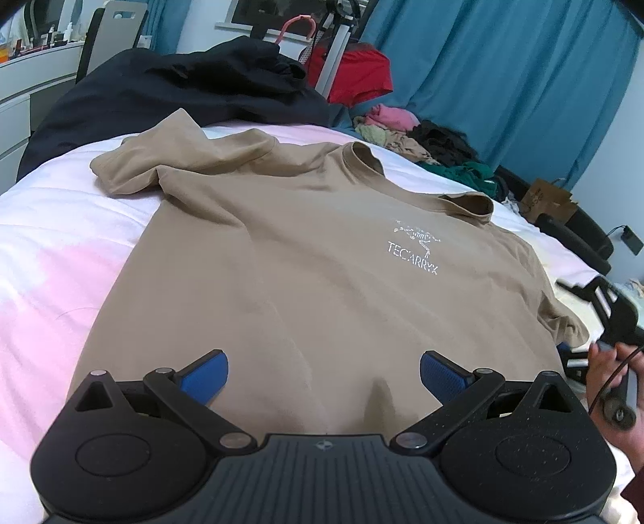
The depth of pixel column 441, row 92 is 122.7 centimeters.
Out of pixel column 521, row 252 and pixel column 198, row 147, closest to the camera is pixel column 198, row 147.
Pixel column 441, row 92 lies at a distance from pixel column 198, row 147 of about 144.7 centimeters.
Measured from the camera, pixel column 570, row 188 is 144.9 centimeters away.
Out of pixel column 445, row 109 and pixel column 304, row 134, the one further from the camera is pixel column 445, row 109.
